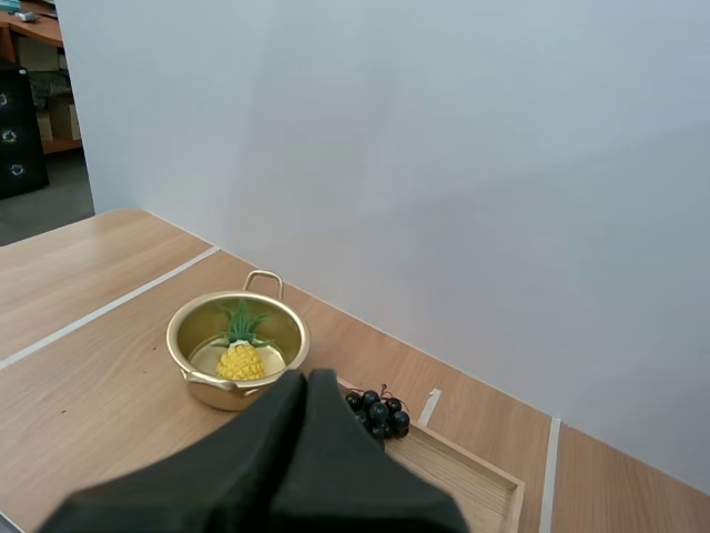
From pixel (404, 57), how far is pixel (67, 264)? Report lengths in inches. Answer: Roughly 23 inches in a straight line.
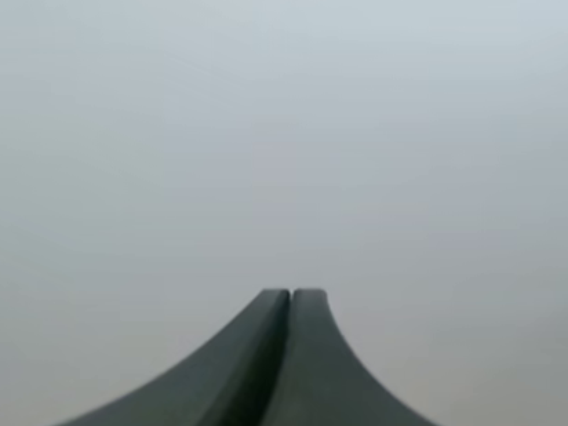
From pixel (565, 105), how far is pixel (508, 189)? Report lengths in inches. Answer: Roughly 4 inches in a straight line.
